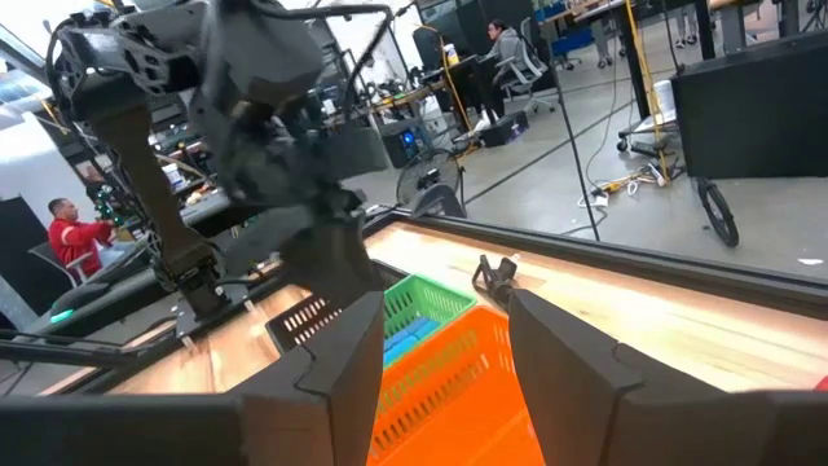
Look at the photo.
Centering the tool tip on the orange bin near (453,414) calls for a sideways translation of 0.022 m right.
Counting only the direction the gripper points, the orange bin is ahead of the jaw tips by 0.155 m.
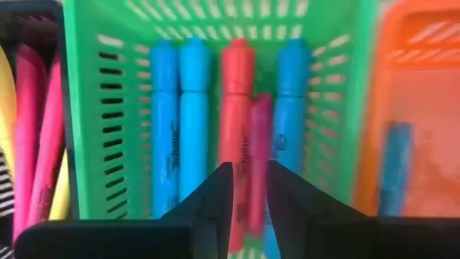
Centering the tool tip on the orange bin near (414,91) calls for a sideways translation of 0.087 m right.
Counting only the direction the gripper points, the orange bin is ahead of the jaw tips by 0.024 m.
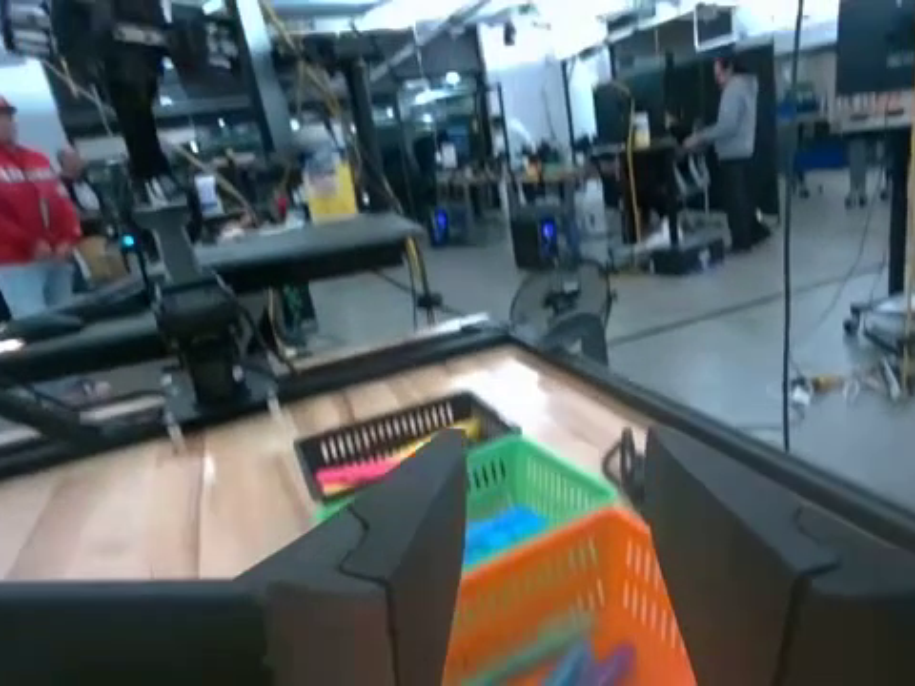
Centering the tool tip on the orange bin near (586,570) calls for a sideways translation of 0.036 m right.
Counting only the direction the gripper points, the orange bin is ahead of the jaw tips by 0.181 m.
